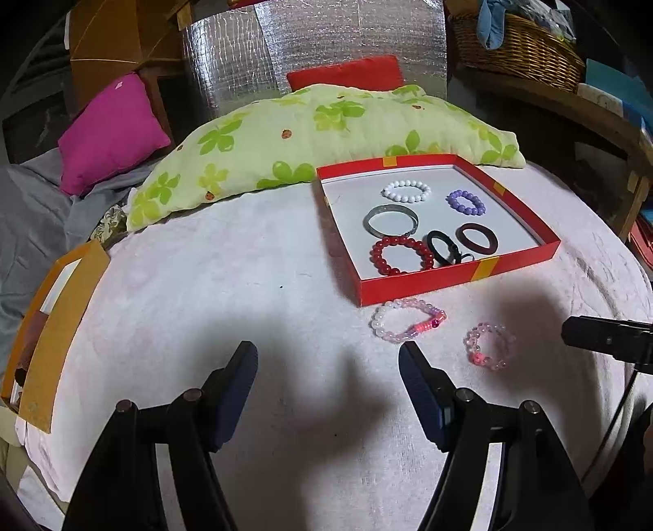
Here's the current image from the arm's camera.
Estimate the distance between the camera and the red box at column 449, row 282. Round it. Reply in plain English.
From the viewpoint of this photo, the red box at column 449, row 282 is 21 cm away.
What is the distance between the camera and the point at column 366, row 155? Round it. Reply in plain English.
Looking through the camera, the point at column 366, row 155 is about 39 cm away.
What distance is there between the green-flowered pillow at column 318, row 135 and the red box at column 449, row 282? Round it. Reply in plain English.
The distance of the green-flowered pillow at column 318, row 135 from the red box at column 449, row 282 is about 32 cm.
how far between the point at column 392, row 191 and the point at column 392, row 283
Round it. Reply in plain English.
As the crow flies, the point at column 392, row 191 to the point at column 392, row 283 is 20 cm.
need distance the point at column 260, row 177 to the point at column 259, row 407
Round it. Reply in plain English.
The straight-line distance between the point at column 260, row 177 and the point at column 259, row 407 is 36 cm.
